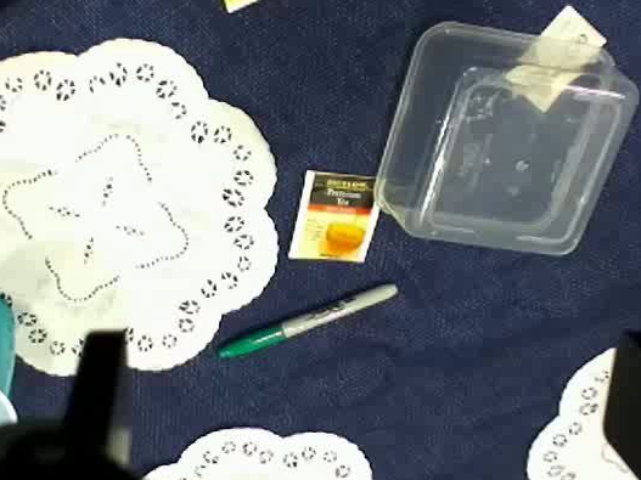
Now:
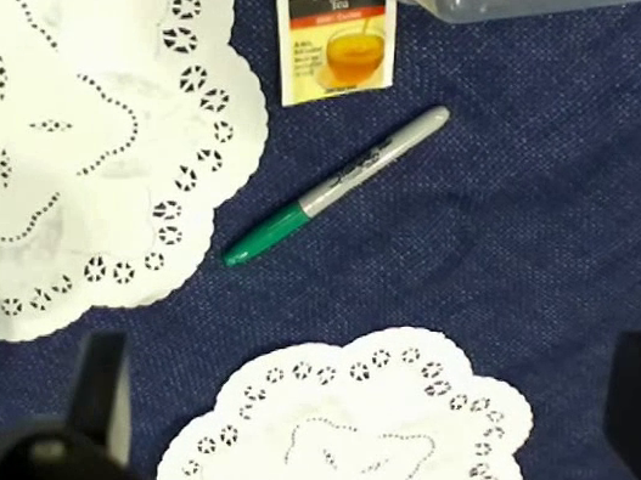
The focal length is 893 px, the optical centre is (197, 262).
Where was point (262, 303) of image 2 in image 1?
[234, 390]
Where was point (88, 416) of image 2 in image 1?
on the gripper
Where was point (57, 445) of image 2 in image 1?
on the gripper
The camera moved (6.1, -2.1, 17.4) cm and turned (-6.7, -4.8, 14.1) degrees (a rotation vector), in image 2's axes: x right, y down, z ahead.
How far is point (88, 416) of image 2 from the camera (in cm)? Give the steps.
Match in image 1: it moves with the camera, so can't triangulate
Estimated depth: about 12.7 cm
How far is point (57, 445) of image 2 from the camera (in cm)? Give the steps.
Match in image 1: it moves with the camera, so can't triangulate
Estimated depth: about 11.6 cm
